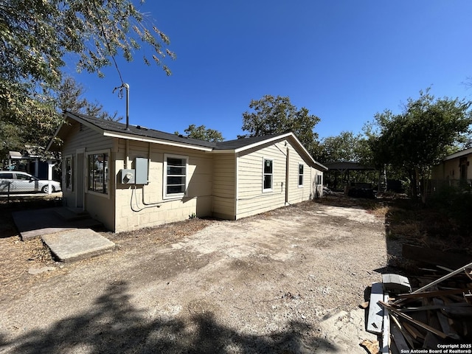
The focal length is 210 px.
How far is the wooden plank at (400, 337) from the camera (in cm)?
207.1
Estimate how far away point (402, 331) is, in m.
2.142
